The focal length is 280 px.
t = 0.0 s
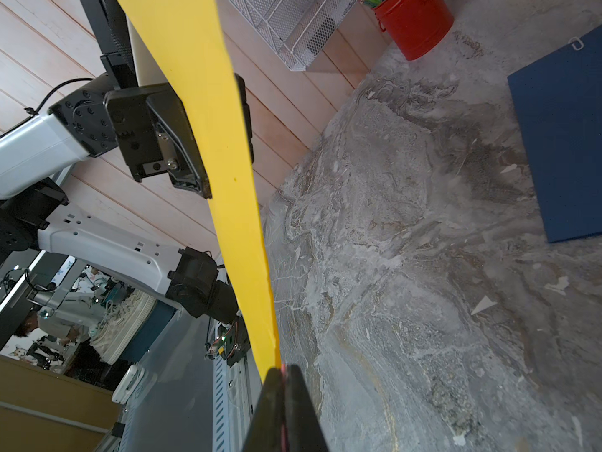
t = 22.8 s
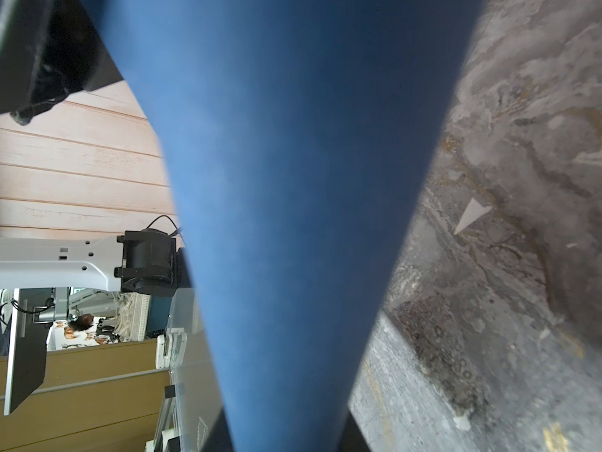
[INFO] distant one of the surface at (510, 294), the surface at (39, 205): the surface at (39, 205)
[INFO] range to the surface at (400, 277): 17.6 cm
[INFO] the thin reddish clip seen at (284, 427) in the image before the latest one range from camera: 7.1 cm
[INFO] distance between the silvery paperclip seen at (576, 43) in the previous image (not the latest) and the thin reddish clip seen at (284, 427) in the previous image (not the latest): 43.4 cm
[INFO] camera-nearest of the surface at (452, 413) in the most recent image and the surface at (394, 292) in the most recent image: the surface at (452, 413) in the most recent image
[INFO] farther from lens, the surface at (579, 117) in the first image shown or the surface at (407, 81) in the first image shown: the surface at (407, 81) in the first image shown
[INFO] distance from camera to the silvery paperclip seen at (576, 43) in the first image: 30.5 cm
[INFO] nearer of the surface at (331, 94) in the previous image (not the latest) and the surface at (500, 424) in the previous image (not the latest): the surface at (500, 424) in the previous image (not the latest)
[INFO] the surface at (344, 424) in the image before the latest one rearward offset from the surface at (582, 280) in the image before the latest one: 6.9 cm
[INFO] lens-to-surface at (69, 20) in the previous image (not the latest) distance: 55.2 cm
